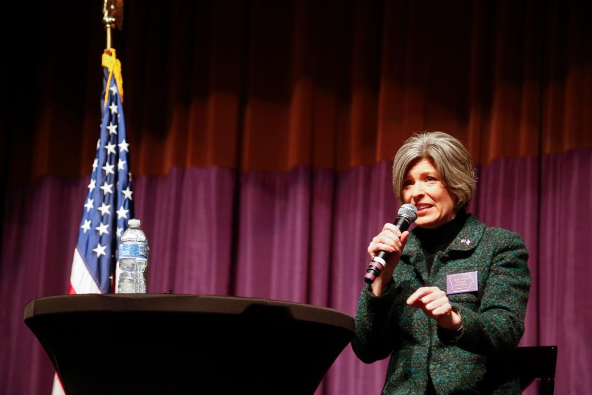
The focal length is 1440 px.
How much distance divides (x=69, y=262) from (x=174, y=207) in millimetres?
838

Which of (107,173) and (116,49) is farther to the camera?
(116,49)

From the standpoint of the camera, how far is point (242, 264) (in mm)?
7746

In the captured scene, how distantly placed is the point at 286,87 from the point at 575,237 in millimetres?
2420

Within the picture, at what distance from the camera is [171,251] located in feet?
26.3

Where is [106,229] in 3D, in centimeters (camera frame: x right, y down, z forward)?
(-85, 14, 647)

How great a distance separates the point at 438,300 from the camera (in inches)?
127

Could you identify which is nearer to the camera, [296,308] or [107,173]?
[296,308]

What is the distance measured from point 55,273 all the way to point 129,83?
3.98 feet

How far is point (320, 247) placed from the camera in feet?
24.2

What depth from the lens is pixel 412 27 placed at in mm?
7254

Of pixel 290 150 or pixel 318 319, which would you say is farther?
pixel 290 150

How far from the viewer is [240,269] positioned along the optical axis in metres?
7.74

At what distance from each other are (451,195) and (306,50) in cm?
357

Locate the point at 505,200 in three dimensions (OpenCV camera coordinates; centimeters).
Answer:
(96, 2, 659)

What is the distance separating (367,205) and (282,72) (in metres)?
1.13

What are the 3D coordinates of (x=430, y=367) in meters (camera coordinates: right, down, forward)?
(0.36, 0.45, 3.82)

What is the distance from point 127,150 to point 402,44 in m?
1.56

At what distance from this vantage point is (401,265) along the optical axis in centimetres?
430

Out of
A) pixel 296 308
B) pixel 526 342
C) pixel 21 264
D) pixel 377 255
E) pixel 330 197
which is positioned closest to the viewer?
pixel 296 308

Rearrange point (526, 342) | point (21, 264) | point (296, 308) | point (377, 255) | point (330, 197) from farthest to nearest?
point (21, 264) > point (330, 197) > point (526, 342) > point (377, 255) > point (296, 308)

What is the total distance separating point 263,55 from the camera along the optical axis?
8.09m

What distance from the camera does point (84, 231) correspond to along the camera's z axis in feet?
21.3
